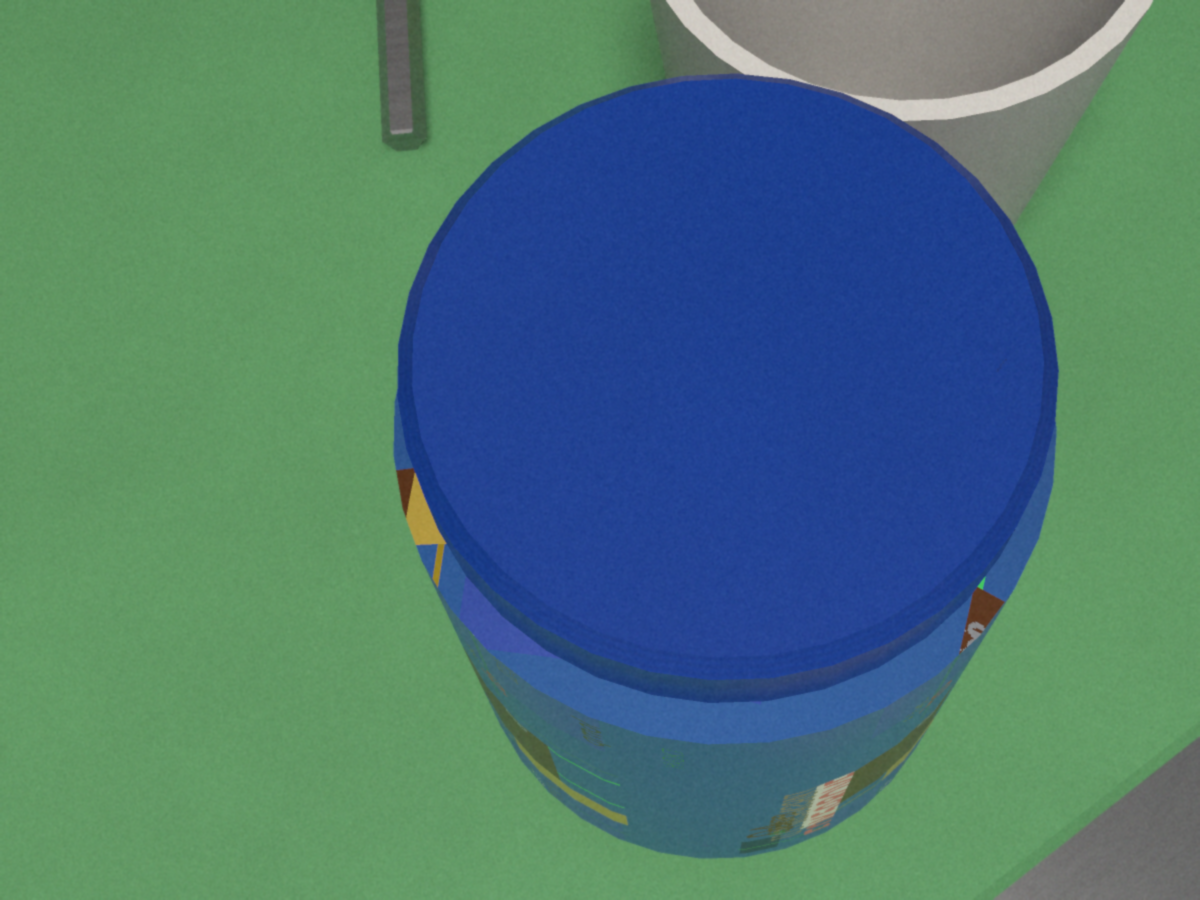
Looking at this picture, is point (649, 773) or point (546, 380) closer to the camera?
point (546, 380)

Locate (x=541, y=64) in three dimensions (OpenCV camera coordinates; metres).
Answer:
(-0.012, -0.077, 0.354)

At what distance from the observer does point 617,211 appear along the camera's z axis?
204mm

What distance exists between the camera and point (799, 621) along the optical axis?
186 mm

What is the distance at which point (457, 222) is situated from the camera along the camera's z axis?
20.5 centimetres

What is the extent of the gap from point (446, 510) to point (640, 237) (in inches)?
1.54

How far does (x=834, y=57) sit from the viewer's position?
1.045ft

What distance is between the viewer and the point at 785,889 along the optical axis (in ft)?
0.968

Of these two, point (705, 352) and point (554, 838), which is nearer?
point (705, 352)

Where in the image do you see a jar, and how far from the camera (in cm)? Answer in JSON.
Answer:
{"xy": [724, 449], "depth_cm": 19.3}

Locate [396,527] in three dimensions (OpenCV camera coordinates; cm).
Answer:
(-3.7, 1.4, 32.1)

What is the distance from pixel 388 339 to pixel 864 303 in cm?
15.2

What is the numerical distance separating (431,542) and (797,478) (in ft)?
0.151

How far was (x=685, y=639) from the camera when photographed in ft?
0.610

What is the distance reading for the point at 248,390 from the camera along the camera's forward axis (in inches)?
13.07

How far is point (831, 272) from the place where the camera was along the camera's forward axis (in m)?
0.200

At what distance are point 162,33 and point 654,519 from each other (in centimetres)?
21.6

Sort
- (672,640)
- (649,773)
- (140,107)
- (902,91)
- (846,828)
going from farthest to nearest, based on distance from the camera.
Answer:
(140,107) > (902,91) > (846,828) > (649,773) > (672,640)
